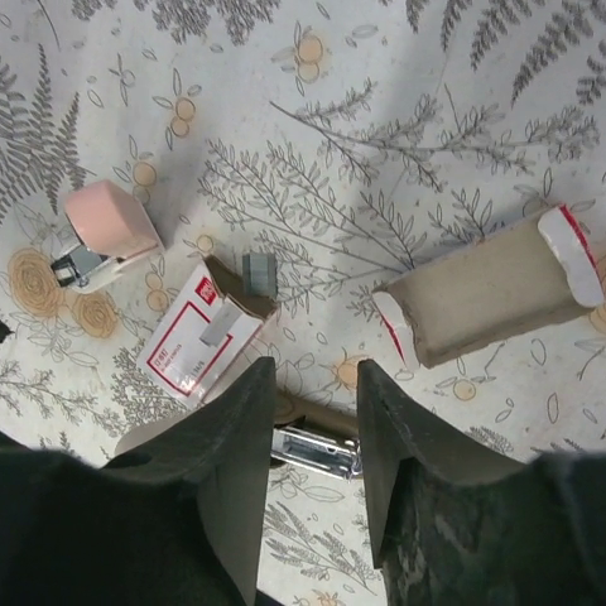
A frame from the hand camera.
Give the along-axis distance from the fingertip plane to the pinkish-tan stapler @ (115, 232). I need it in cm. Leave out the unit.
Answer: 4.4
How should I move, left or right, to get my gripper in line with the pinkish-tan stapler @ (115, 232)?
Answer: left
